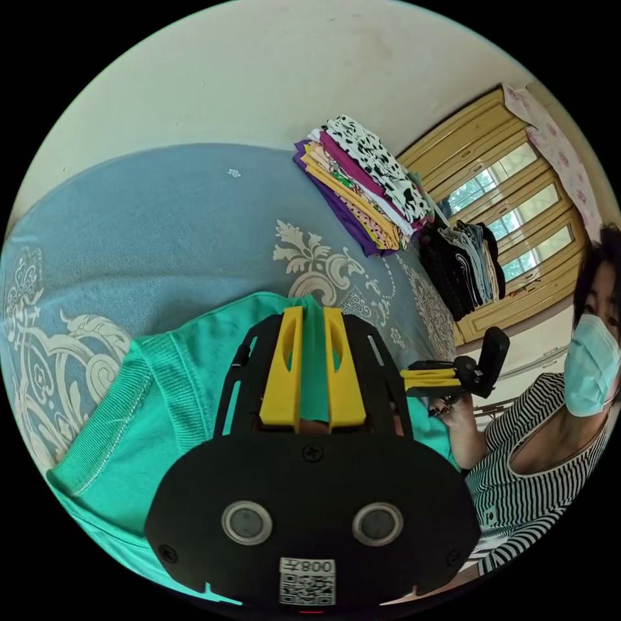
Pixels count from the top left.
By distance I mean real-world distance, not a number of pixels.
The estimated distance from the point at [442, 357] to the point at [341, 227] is 50.2 cm.
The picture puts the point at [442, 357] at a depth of 49.7 cm.
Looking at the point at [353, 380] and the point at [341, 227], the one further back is the point at [341, 227].
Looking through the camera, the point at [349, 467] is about 4.2 cm away.
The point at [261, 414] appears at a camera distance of 6.2 cm.
